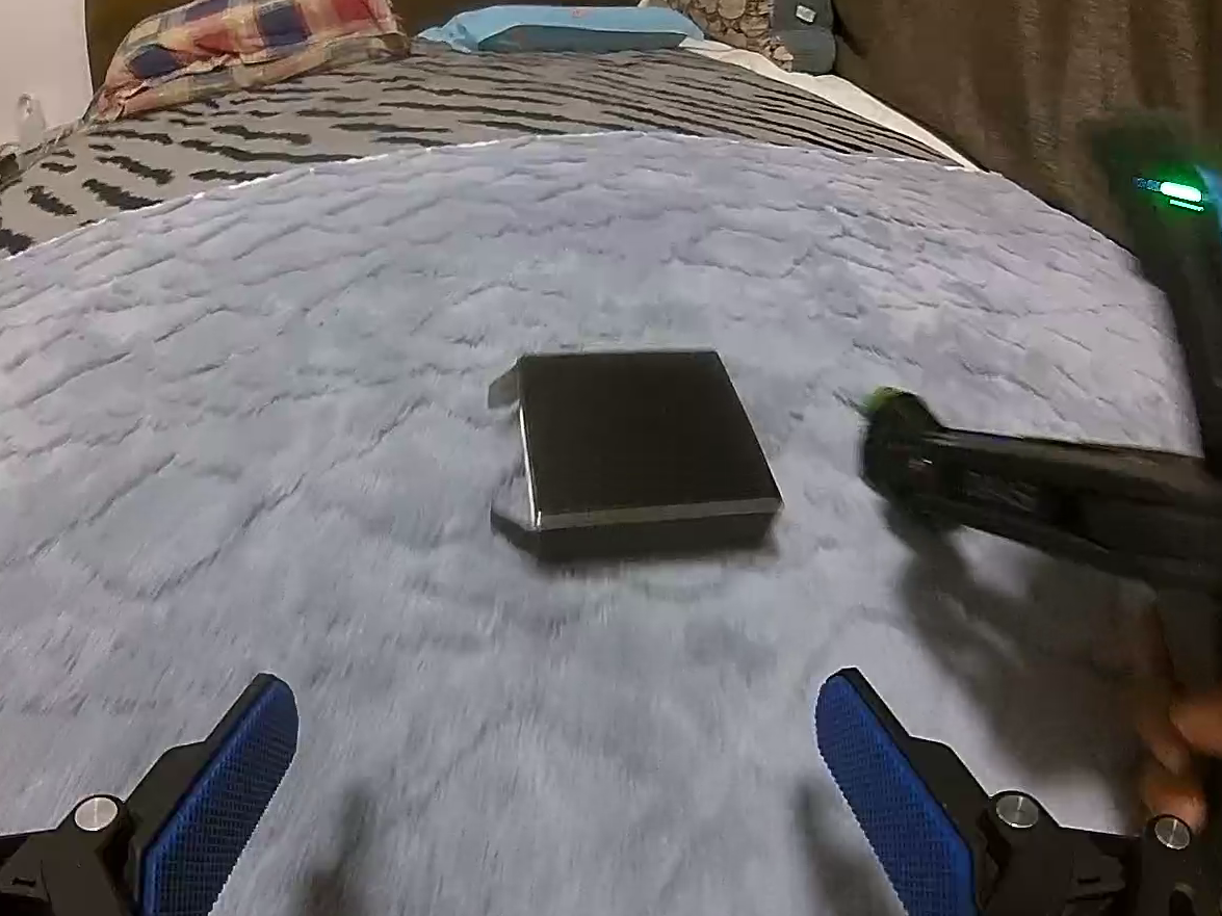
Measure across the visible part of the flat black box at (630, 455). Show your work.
True span ≈ 7.2 cm
Edges: (521, 458), (763, 453)
Apparent span = √((763 − 521)² + (458 − 453)²) = 242 px
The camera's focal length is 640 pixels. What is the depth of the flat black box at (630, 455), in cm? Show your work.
Depth = focal length × true span ÷ apparent span = 640 × 7.2 ÷ 242 = 19.0 cm
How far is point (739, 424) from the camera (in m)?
0.192
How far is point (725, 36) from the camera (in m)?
1.227
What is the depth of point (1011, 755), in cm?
13.2
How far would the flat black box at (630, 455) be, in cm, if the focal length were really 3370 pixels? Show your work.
Depth = focal length × true span ÷ apparent span = 3370 × 7.2 ÷ 242 = 100.3 cm
